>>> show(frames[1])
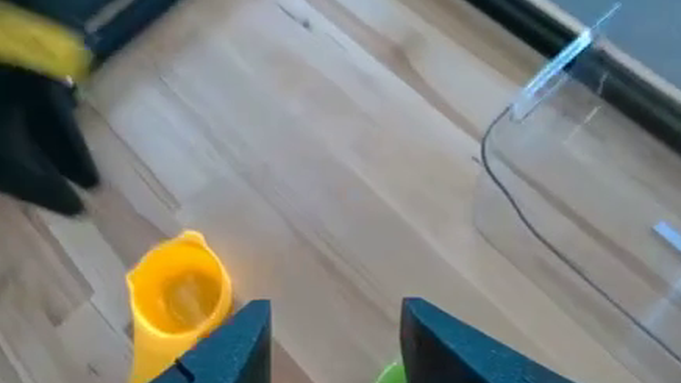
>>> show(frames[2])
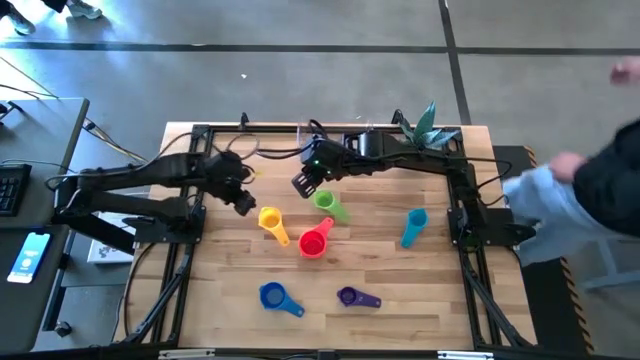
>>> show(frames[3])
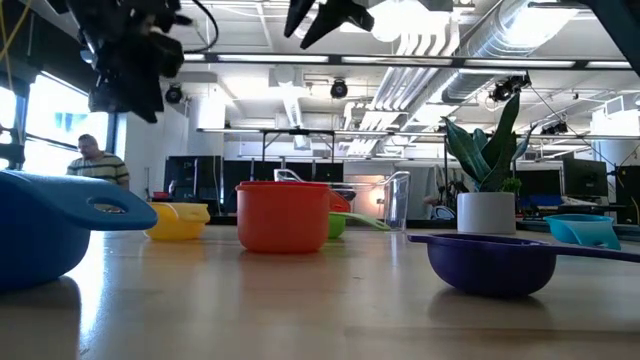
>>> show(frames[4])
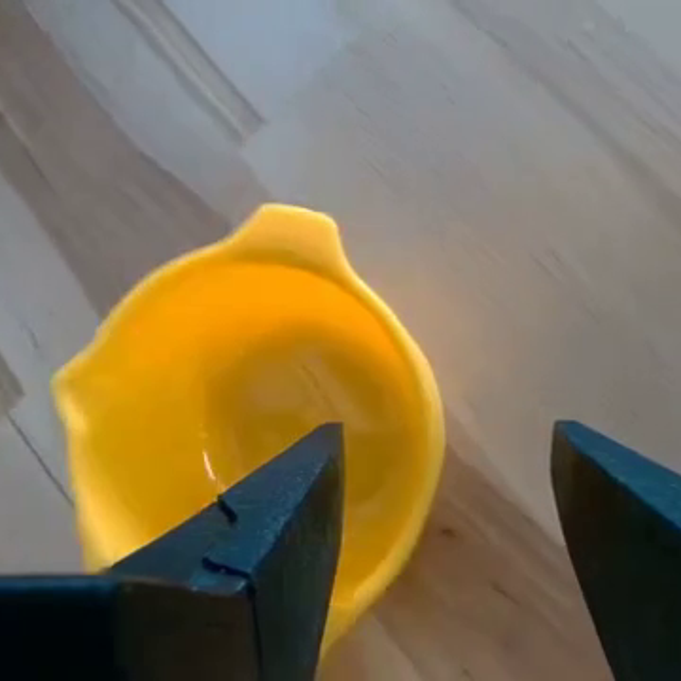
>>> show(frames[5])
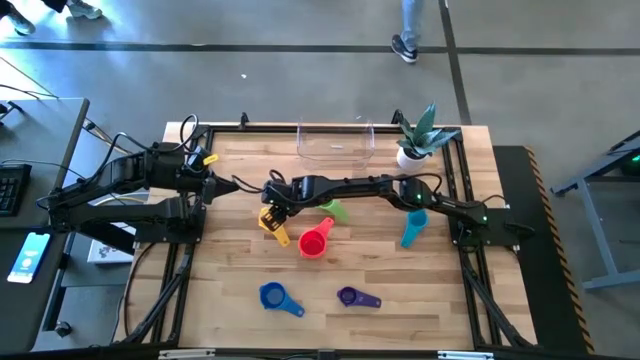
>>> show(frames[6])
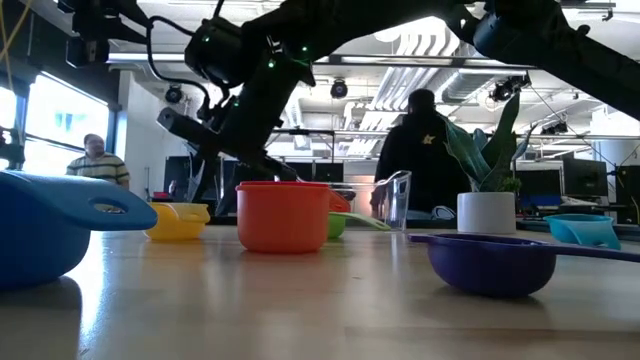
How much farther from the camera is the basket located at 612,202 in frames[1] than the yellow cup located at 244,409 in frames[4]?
22.6 cm
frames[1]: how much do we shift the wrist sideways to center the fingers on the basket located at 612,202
22.5 cm right
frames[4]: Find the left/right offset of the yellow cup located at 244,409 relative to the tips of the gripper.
4.8 cm left
